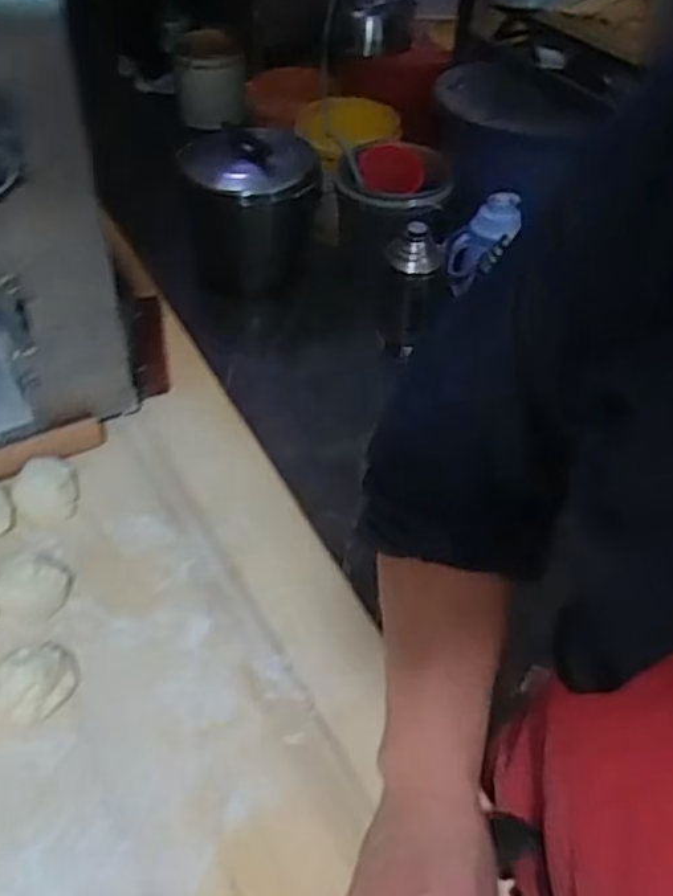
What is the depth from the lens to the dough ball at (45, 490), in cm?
66.4
